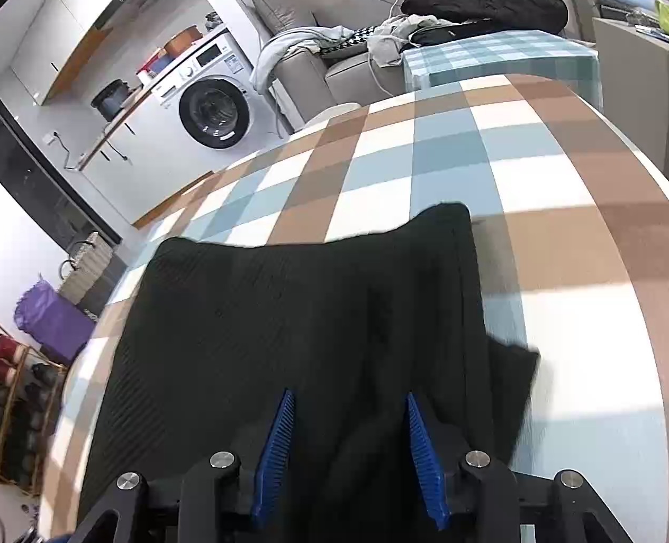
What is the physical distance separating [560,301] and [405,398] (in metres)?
0.096

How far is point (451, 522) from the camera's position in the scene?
2.10 inches

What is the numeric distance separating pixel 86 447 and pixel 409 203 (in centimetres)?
40.2

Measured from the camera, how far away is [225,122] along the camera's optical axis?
1.796m

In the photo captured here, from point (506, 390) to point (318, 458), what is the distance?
3.29 inches

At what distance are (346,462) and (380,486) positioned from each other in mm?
17

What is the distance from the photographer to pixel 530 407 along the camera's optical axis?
0.364 feet

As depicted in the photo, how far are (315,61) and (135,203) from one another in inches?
78.93

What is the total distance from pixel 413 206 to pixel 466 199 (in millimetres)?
40

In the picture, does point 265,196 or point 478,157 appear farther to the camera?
point 265,196

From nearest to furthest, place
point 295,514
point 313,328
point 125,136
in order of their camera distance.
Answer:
point 295,514 < point 313,328 < point 125,136

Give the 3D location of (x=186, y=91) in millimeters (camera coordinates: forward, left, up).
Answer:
(1585, 881, 1121)

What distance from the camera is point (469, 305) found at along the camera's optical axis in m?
0.136

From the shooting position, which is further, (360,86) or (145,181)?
(145,181)

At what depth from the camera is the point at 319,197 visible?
0.995ft

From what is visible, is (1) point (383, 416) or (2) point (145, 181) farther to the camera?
(2) point (145, 181)

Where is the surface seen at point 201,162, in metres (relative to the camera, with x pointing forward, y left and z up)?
(2.073, 0.936, 0.799)

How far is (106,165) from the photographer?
6.997ft

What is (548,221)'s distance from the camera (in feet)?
0.554

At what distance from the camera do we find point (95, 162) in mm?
2105

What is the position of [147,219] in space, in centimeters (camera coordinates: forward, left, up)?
(255.4, 168.1, 52.9)

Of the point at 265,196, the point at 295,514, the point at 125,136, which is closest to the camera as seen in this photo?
the point at 295,514

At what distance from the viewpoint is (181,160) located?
2.079 meters
